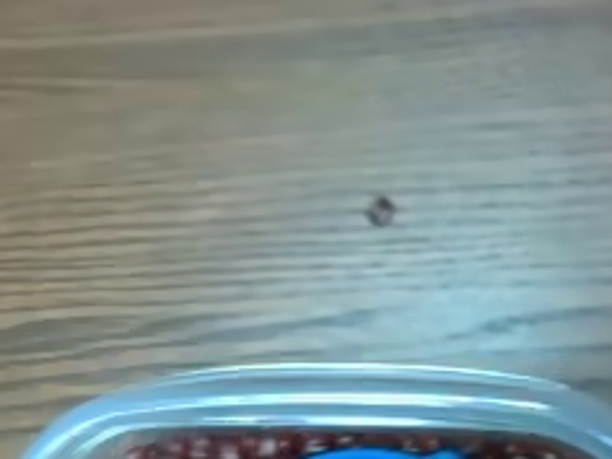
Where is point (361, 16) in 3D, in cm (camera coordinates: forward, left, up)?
(27.7, -1.6, 6.6)

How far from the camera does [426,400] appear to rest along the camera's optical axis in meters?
0.176

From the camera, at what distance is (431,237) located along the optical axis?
10.14 inches

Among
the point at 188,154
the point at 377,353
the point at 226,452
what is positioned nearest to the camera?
the point at 226,452

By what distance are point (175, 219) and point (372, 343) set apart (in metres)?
0.076

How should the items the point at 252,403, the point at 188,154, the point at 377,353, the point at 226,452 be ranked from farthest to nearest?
the point at 188,154, the point at 377,353, the point at 226,452, the point at 252,403

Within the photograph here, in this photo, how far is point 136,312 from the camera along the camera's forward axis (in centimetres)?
27.1

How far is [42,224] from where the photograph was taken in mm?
285

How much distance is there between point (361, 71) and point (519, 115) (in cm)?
4.9

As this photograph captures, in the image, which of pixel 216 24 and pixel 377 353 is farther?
pixel 216 24

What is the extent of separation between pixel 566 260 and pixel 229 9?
0.439ft

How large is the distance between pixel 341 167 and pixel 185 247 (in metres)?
0.056

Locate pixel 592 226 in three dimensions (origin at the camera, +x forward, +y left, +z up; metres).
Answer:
(0.249, -0.079, 0.000)

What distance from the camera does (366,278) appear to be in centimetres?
25.9

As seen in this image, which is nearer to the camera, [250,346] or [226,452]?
[226,452]

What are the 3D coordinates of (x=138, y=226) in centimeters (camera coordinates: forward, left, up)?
(27.8, 5.6, 0.1)

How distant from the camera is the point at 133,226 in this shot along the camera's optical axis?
27.8cm

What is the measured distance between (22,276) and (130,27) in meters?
0.094

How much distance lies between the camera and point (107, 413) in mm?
189

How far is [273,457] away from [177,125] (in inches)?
4.73

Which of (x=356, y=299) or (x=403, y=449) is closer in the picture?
(x=403, y=449)

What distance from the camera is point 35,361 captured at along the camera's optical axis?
0.275 metres

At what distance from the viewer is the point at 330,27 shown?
0.913ft
